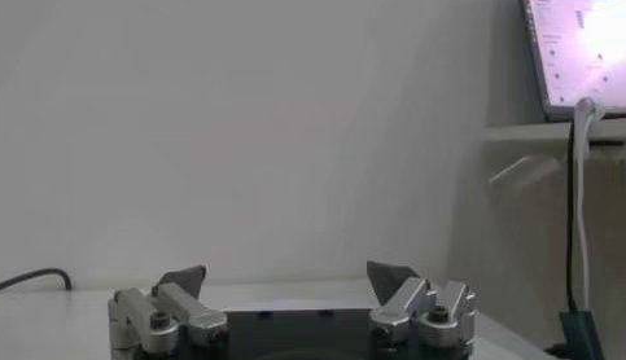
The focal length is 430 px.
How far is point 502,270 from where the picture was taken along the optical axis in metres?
0.727

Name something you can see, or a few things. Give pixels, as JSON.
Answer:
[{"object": "black cable", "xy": [12, 281]}]

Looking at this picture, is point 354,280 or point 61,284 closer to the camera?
point 61,284

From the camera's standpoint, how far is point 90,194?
539 mm

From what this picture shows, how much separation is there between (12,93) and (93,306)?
0.287m

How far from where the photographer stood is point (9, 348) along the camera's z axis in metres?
0.379

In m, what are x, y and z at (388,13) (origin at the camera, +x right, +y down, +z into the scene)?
(0.110, -0.246, 0.641)

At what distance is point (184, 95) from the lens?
56.5 cm

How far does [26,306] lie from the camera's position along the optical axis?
18.93 inches

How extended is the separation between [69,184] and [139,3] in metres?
0.255

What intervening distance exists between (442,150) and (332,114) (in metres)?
0.188

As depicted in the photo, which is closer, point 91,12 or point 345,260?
point 91,12

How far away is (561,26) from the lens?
64.1cm

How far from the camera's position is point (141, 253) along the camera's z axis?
1.843 feet

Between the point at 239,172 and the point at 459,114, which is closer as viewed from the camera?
the point at 239,172

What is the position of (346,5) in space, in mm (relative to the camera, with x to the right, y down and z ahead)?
(47, -251, 621)

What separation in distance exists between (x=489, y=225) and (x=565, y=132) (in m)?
0.250

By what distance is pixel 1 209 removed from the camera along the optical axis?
0.511m
